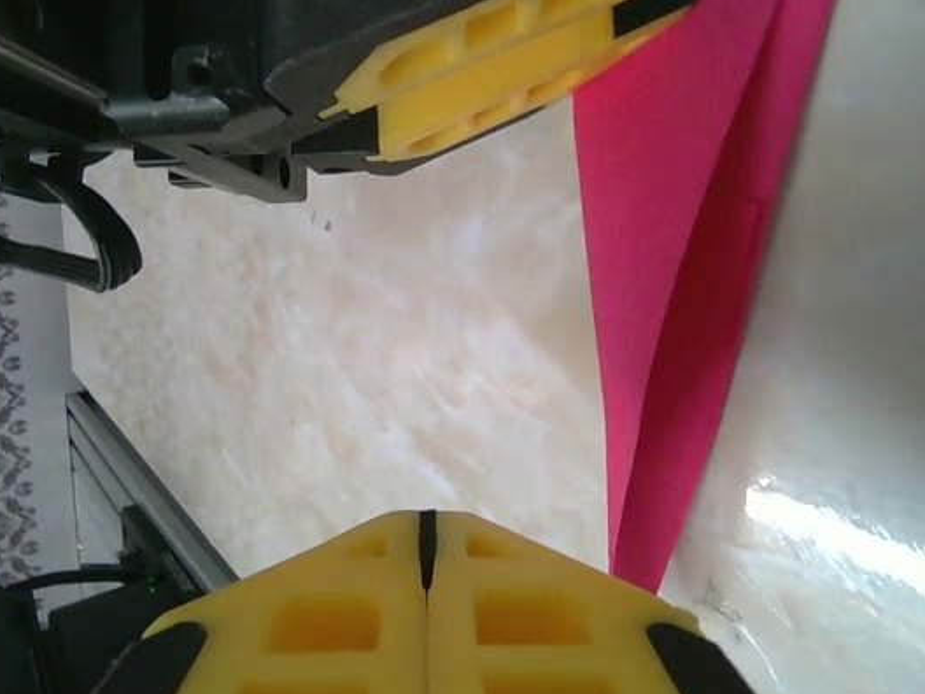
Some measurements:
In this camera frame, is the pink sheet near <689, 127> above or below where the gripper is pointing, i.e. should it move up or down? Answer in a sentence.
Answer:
To be aimed dead at the pink sheet near <689, 127>, I should move in my camera view up.
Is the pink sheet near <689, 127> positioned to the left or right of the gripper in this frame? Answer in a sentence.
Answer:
To center on the pink sheet near <689, 127>, the arm must translate right.
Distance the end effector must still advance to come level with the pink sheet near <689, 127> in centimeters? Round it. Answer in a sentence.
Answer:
In the pointing direction, the distance still to close between the jaws and the pink sheet near <689, 127> is 5 cm.
